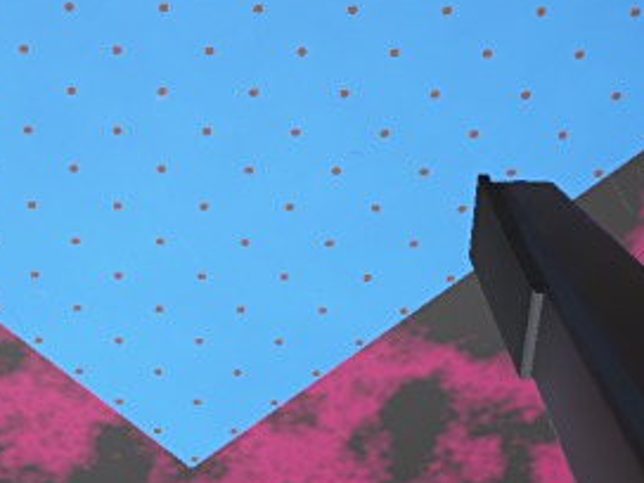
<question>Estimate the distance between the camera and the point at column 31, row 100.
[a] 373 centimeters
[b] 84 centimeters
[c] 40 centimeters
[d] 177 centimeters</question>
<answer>c</answer>
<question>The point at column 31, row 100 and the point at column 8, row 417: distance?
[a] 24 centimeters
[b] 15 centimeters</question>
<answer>b</answer>
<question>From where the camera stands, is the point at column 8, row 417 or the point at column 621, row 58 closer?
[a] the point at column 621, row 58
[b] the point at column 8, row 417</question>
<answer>a</answer>
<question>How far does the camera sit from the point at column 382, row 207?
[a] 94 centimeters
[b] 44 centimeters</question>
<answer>b</answer>
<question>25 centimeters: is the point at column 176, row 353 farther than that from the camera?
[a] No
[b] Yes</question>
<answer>b</answer>
